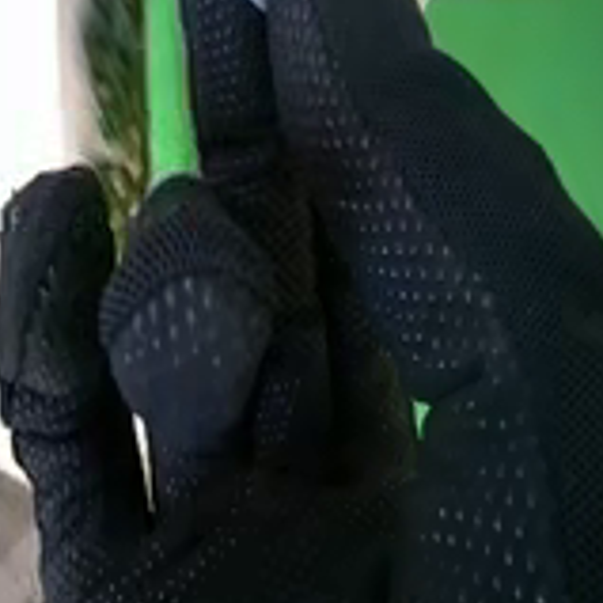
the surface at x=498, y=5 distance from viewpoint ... 62 cm
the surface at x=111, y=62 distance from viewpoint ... 246 cm
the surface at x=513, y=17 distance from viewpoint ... 62 cm
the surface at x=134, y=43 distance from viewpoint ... 243 cm
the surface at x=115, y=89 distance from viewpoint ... 248 cm
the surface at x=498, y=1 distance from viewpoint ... 62 cm
